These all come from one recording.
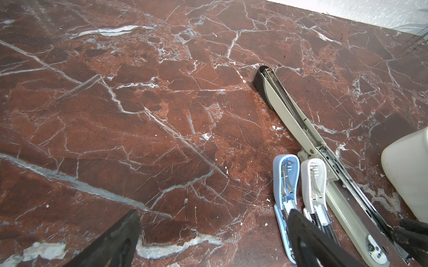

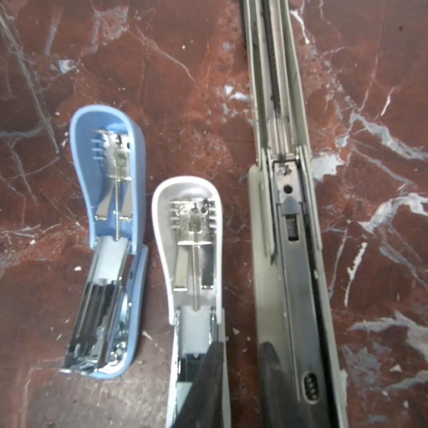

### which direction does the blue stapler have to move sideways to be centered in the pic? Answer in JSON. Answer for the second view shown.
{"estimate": "right"}

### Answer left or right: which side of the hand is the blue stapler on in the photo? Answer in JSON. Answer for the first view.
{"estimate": "right"}

